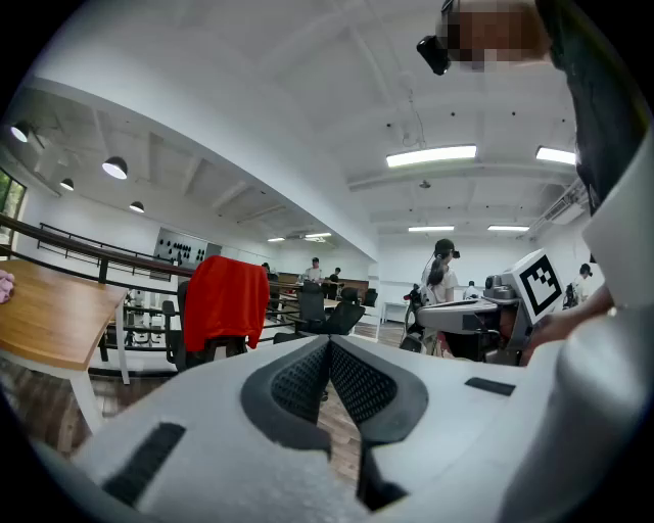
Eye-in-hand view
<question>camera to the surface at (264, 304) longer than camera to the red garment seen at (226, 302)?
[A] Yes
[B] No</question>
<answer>A</answer>
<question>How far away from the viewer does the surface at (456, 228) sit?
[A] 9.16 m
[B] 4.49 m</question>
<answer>B</answer>
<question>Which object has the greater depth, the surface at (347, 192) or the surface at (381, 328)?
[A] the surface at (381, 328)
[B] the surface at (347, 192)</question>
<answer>A</answer>
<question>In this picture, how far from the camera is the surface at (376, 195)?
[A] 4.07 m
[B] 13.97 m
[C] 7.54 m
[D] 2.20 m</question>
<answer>A</answer>
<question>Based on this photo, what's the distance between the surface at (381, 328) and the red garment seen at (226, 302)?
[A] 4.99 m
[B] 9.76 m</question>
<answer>A</answer>
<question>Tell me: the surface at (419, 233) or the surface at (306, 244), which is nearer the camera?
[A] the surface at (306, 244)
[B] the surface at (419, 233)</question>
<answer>B</answer>
